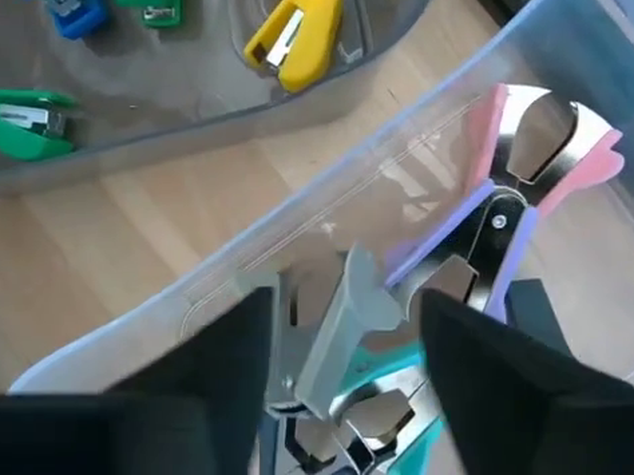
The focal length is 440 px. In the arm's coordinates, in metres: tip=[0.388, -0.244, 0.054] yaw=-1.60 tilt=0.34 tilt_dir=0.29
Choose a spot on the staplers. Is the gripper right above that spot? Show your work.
Staplers: pixel (18, 117)
Where the gripper would land: (352, 291)
Gap right in the picture ≈ -0.126 m
Gap up in the picture ≈ 0.060 m
Picture right, in the arm's axes = (cos(yaw), sin(yaw)) = (cos(-1.60), sin(-1.60)) = (-0.029, -1.000)
Picture up, in the arm's axes = (-sin(yaw), cos(yaw)) = (1.000, -0.029)
Move = gap right * picture right + gap up * picture up = -0.126 * (-0.029, -1.000) + 0.060 * (1.000, -0.029) = (0.064, 0.124) m
Target = tip + move = (0.388, -0.244) + (0.064, 0.124) = (0.452, -0.120) m
Length of the move = sqrt(0.064^2 + 0.124^2) = 0.140 m
Lined up (within 0.02 m)? 0.140 >= 0.02, so no
